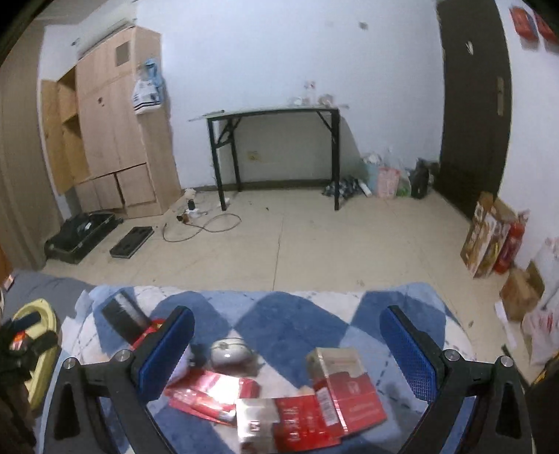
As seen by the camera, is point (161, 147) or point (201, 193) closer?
point (161, 147)

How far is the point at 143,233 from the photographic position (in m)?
1.494

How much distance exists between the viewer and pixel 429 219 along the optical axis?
1.442 m

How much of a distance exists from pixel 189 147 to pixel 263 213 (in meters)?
1.037

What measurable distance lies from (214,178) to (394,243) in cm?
168.5

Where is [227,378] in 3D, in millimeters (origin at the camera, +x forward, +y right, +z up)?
(216, -61, -173)

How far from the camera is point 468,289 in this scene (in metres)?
0.845

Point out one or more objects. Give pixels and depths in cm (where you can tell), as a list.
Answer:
- red wrapper (206, 393)
- tiled floor (284, 240): 137.0 cm

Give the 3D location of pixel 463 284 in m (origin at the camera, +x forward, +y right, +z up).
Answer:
(0.883, 0.975, -0.286)

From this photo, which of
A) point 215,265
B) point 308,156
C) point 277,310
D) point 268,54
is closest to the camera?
point 277,310

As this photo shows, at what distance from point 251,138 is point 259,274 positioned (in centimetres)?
134.4

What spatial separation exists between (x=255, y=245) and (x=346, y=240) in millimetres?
542

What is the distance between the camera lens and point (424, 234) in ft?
4.237

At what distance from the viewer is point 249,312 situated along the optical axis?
305mm

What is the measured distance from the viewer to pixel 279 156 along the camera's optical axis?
6.633 ft

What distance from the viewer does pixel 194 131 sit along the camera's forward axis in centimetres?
187.0

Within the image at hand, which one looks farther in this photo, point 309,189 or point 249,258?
point 309,189

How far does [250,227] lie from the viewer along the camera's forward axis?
151.8 centimetres
